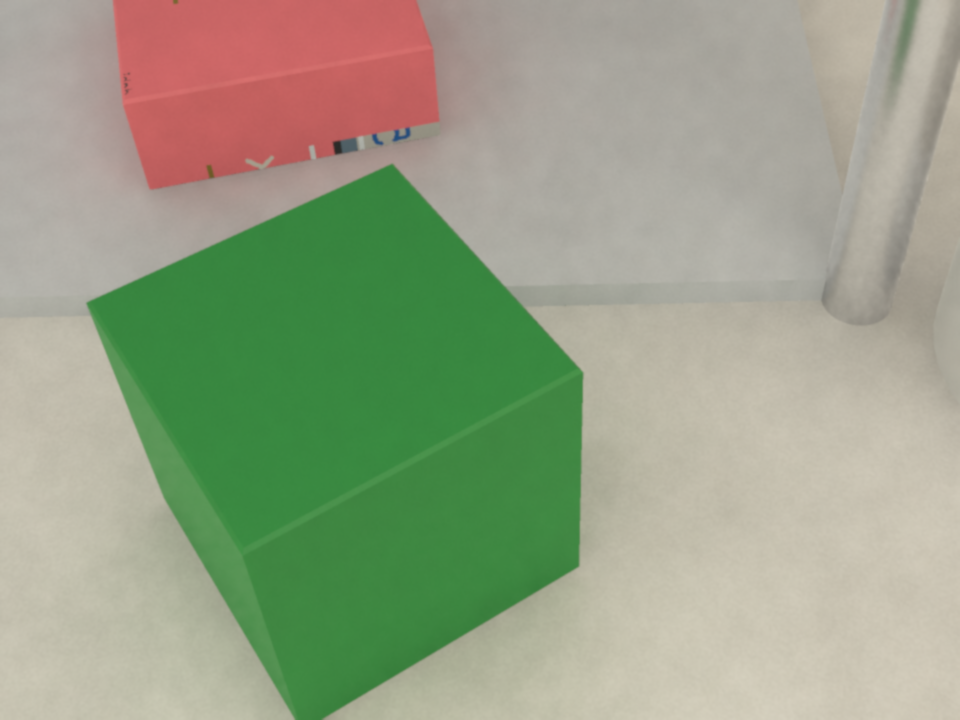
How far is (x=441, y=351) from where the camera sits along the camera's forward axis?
22.7 centimetres

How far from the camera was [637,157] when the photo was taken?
0.338m

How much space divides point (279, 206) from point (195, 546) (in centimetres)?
9.7

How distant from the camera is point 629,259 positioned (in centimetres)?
31.5

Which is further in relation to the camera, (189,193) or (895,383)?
(189,193)

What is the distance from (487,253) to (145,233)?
0.084m

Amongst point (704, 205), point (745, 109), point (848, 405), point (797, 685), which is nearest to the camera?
point (797, 685)

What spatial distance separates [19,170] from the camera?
0.345m

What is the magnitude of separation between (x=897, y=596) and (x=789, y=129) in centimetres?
13.0

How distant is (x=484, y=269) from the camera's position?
0.238m

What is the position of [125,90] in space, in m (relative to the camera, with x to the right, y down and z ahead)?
(-0.084, -0.064, 0.318)

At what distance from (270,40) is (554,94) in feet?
0.248

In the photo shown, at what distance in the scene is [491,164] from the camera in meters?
0.338

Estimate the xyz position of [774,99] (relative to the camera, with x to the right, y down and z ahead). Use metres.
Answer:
(0.076, -0.067, 0.350)

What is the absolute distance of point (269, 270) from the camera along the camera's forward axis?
241 mm

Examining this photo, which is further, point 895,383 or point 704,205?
point 704,205

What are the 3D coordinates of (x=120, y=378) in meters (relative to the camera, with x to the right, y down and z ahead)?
(-0.066, 0.003, 0.247)

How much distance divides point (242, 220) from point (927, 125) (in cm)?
16.0

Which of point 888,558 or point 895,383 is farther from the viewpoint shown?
point 895,383

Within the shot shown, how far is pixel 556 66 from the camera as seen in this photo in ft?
1.189

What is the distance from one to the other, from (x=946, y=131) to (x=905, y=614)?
0.475 feet

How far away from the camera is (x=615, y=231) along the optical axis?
0.321m

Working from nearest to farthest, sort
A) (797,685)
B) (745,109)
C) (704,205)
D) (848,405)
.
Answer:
(797,685) → (848,405) → (704,205) → (745,109)
